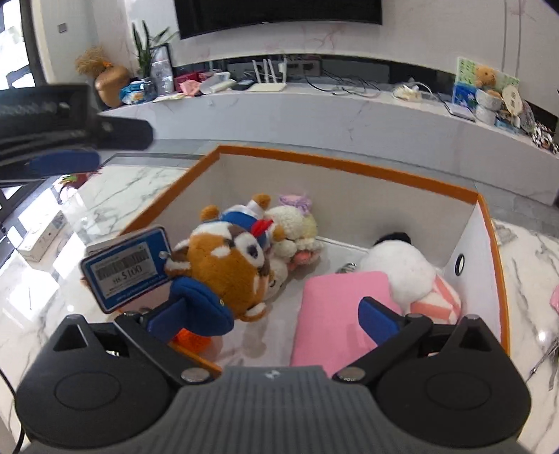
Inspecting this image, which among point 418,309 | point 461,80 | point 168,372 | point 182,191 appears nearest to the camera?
point 168,372

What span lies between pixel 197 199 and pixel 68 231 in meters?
0.338

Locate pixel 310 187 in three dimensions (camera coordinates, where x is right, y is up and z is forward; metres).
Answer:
(0.035, 0.045, 0.294)

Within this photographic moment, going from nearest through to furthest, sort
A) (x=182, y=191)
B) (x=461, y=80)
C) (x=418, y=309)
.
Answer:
(x=418, y=309) < (x=182, y=191) < (x=461, y=80)

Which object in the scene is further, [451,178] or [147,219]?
[451,178]

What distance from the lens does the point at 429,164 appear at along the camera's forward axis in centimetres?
109.5

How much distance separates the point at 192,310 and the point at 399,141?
120.3 cm

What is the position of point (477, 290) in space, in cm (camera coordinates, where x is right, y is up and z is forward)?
(16.7, -5.2, 17.0)

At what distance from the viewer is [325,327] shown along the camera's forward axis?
0.173 meters

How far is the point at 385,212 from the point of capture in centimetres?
27.0

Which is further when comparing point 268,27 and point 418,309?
point 268,27

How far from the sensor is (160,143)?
143.4 centimetres

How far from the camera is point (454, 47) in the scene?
2.720ft

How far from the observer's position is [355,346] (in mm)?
154

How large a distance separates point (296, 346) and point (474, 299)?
156 mm

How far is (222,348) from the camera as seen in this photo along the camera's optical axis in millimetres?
223

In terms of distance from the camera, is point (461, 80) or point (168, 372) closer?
point (168, 372)

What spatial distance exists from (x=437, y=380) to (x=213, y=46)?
5.258ft

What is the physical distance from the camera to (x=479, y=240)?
188 millimetres

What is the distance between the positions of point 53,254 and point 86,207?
0.134m

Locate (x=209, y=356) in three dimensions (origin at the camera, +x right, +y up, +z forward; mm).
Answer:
(-66, -120, 217)

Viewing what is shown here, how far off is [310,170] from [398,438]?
0.884 feet

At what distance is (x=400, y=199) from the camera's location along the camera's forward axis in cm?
25.4
